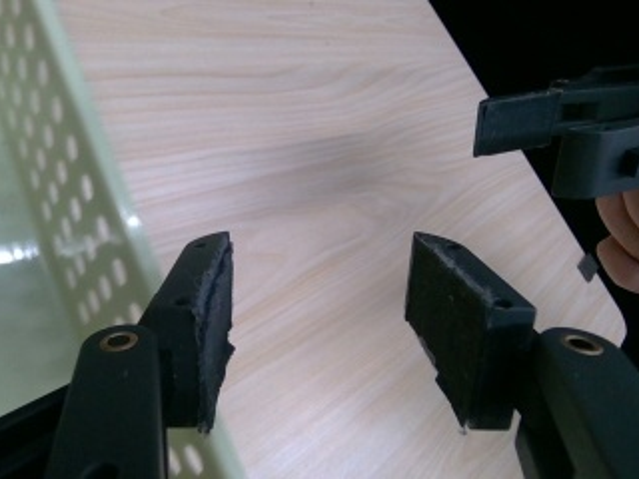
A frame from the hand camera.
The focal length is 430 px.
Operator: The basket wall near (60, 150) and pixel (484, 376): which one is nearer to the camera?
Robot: pixel (484, 376)
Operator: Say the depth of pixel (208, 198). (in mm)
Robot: 244
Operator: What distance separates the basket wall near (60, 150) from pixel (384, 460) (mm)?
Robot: 226
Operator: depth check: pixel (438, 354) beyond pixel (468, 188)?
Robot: No
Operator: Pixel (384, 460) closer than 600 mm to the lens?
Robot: Yes
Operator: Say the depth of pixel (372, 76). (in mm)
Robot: 406
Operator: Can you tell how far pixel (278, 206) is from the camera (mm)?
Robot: 274
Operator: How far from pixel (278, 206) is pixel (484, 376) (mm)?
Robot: 212
